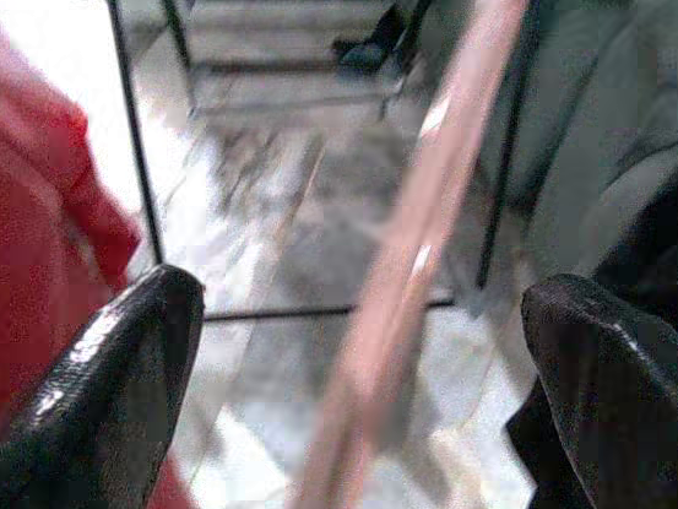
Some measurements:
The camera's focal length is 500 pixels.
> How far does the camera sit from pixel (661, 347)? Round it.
Maybe 7cm.
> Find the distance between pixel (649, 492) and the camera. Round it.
7cm, roughly.
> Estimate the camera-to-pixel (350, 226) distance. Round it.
Approximately 101cm.
